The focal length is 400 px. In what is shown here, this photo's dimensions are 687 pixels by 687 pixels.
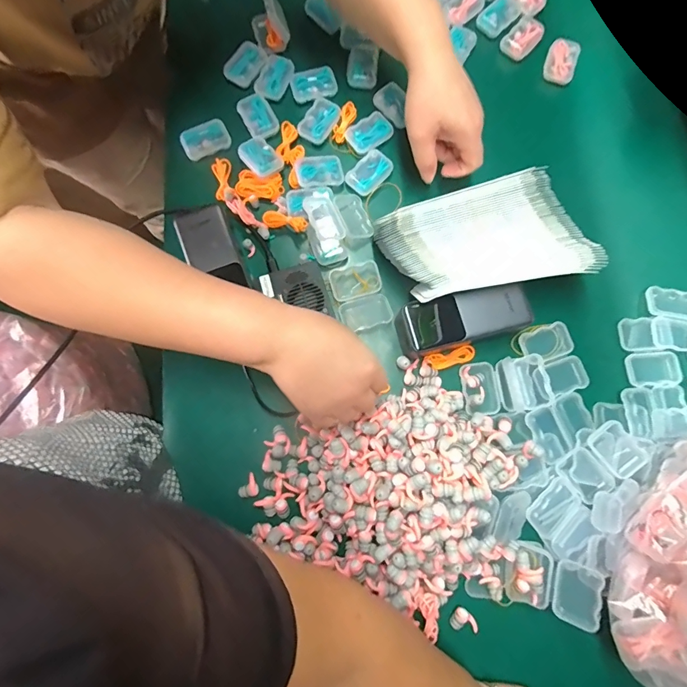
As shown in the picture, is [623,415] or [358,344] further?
[623,415]

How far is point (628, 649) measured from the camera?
345mm

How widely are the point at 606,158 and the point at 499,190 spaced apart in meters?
0.23

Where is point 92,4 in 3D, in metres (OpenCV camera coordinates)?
(-0.201, -0.272, 0.318)

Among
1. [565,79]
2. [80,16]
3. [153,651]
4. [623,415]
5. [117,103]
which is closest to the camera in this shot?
[153,651]

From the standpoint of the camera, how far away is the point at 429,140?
16.18 inches

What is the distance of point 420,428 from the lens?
0.38 metres

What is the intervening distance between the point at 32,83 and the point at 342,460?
580mm

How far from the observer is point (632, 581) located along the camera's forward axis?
1.148 feet

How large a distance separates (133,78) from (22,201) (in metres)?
0.42

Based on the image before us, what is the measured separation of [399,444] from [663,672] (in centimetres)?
29.9

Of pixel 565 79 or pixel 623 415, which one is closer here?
pixel 623 415

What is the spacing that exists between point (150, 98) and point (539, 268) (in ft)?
2.01

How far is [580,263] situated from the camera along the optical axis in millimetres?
396

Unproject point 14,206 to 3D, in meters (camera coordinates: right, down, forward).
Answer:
(-0.221, -0.092, 0.267)

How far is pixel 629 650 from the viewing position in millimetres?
345

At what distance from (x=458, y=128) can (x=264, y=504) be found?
1.399ft

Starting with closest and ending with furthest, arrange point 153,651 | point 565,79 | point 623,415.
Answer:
point 153,651
point 623,415
point 565,79

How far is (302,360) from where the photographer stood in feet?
1.04

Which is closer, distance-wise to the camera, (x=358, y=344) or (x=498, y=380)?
(x=358, y=344)

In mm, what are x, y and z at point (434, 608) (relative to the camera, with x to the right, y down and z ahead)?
(85, 248, 372)

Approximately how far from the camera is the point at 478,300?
0.40 m

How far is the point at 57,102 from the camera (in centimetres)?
51.8
